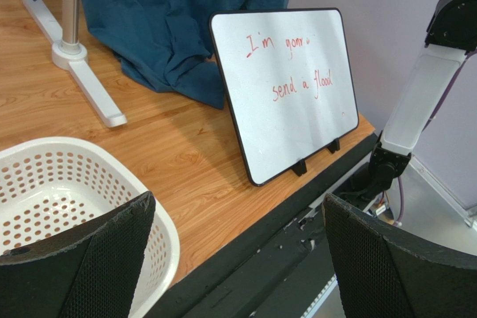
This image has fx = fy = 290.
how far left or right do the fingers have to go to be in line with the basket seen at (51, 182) left: 258 millimetres
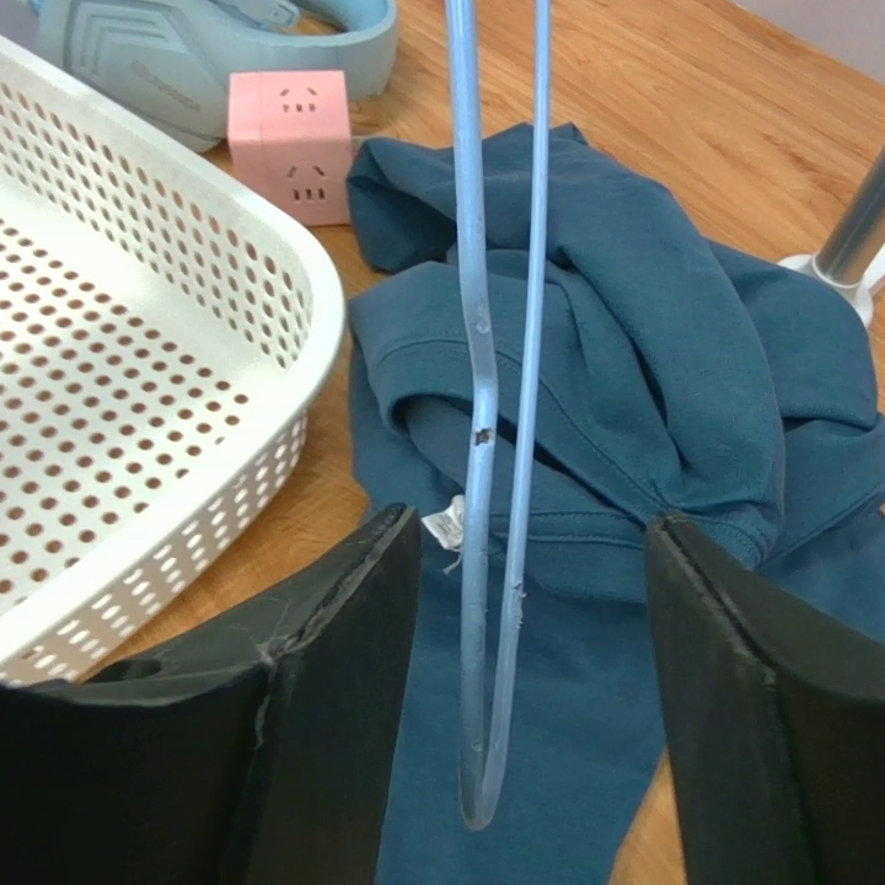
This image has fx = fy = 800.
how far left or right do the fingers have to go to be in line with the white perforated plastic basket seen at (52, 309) left: 229 millimetres
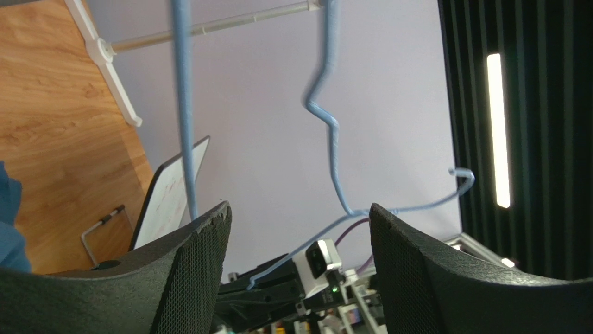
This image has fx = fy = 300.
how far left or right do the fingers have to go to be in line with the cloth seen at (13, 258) left: 249 millimetres
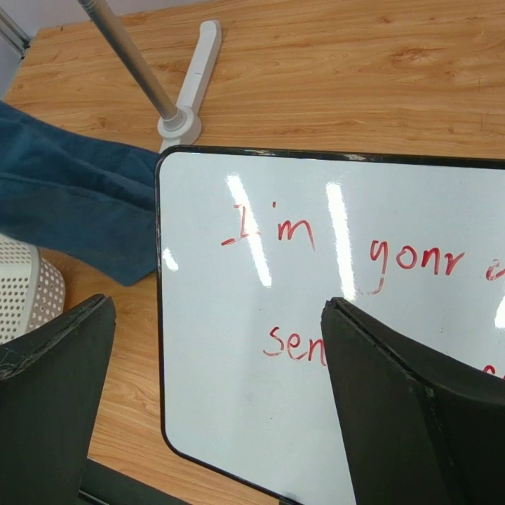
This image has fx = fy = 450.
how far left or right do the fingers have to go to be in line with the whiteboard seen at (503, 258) right: 172 millimetres
